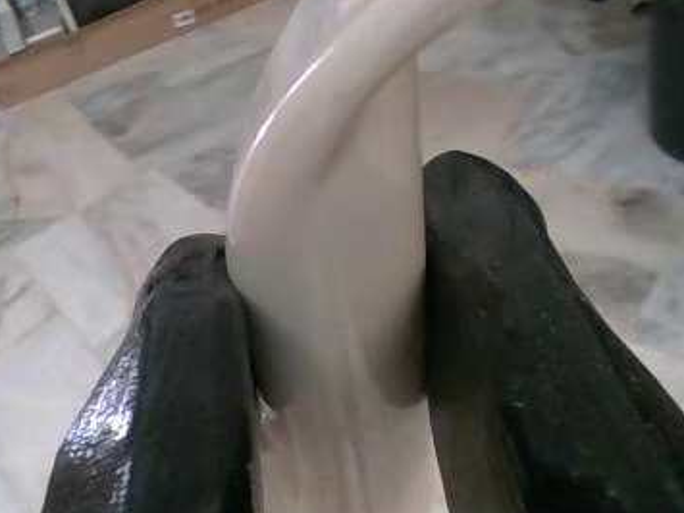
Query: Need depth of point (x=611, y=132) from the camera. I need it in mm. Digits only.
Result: 1222
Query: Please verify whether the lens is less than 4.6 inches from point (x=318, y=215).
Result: Yep.
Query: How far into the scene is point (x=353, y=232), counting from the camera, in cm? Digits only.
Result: 7.3
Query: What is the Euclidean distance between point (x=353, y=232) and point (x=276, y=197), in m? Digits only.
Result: 0.008
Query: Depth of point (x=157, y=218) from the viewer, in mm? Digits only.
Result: 1263
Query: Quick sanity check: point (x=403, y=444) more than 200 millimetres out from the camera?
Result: Nope.
